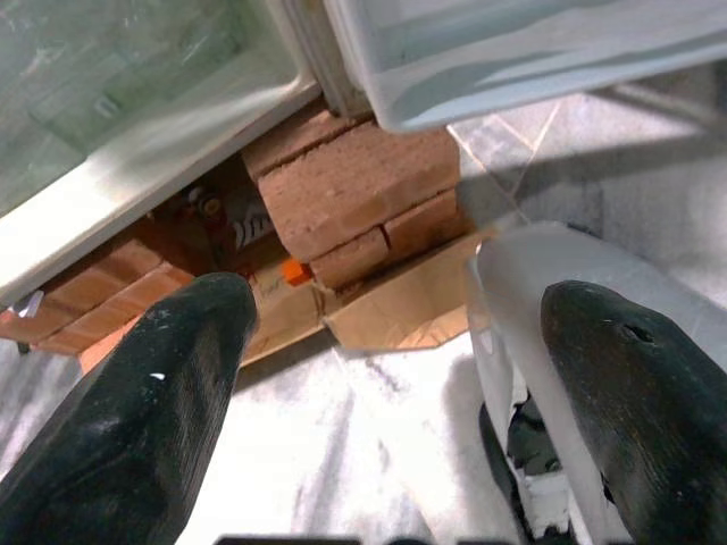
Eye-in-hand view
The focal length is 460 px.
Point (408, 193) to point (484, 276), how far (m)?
0.281 m
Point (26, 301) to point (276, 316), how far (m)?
0.293 m
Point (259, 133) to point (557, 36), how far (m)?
0.309 m
